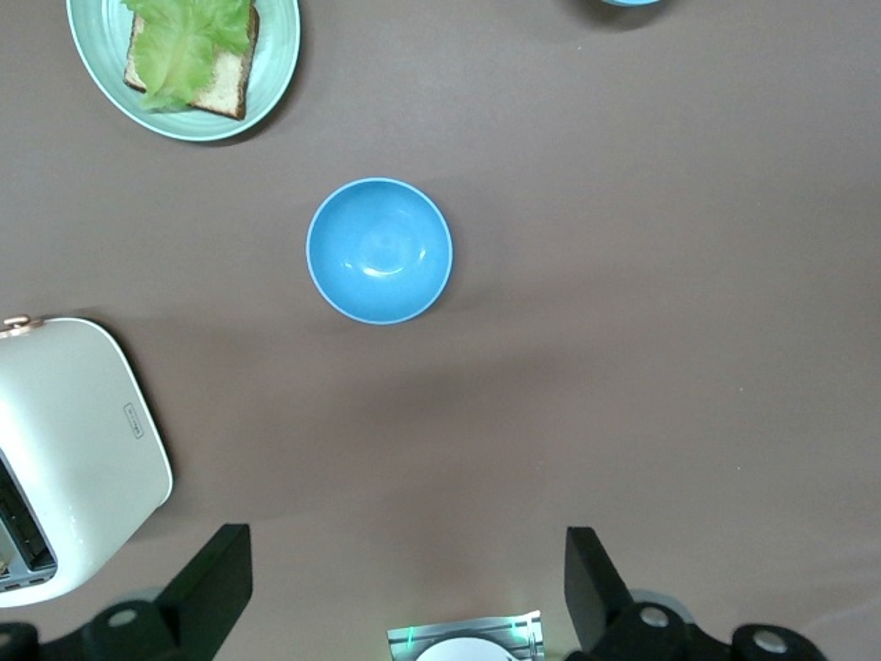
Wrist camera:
Say how far the tool tip is from the blue bowl @ <377, 241>.

about 39.5 cm

